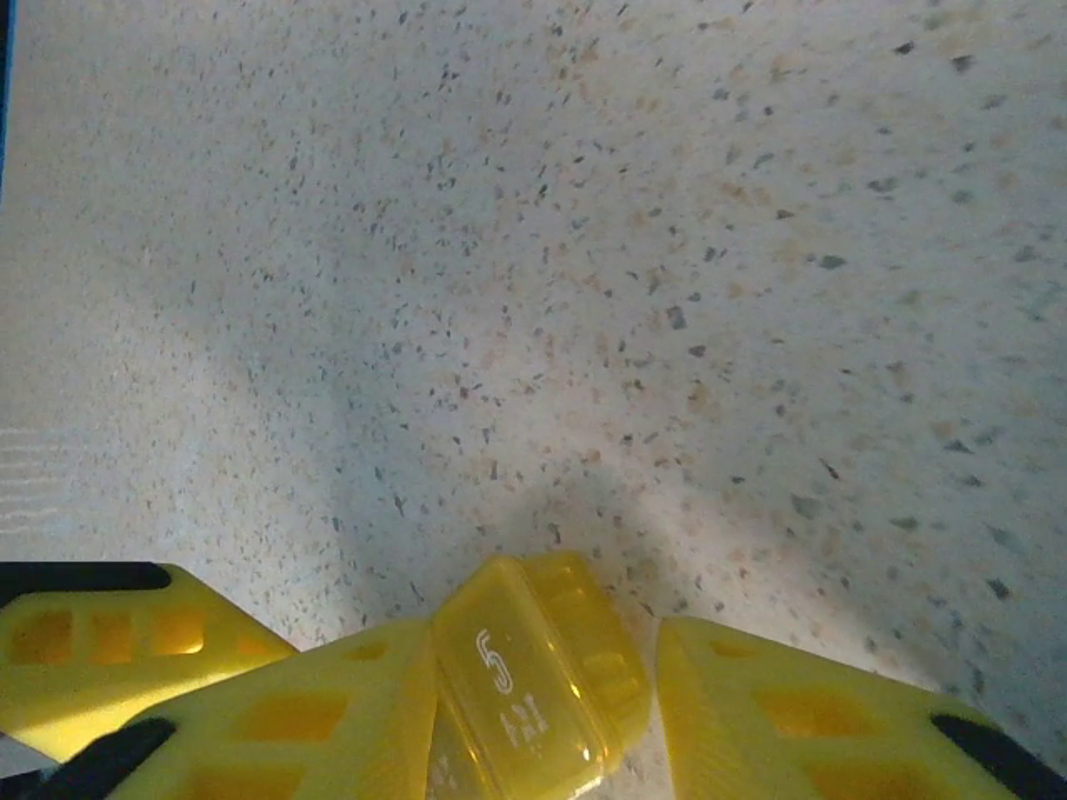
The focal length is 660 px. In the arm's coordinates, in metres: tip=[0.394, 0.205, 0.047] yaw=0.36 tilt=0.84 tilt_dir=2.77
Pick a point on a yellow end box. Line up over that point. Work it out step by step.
Yellow end box: pixel (534, 675)
Spot straight below the gripper: (671, 601)
Gap right in the picture ≈ -0.014 m
Gap up in the picture ≈ -0.011 m
Picture right, in the arm's axes = (cos(yaw), sin(yaw)) = (cos(0.36), sin(0.36)) = (0.936, 0.352)
Picture up, in the arm's axes = (-sin(yaw), cos(yaw)) = (-0.352, 0.936)
Move = gap right · picture right + gap up · picture up = -0.014 · (0.936, 0.352) + (-0.011) · (-0.352, 0.936) = (-0.009, -0.015) m
New position = tip + move = (0.394, 0.205) + (-0.009, -0.015) = (0.385, 0.190) m
Length of the move = √((-0.009)² + (-0.015)²) = 0.017 m
Lined up to begin with (within 0.02 m)? 0.017 < 0.02, so yes
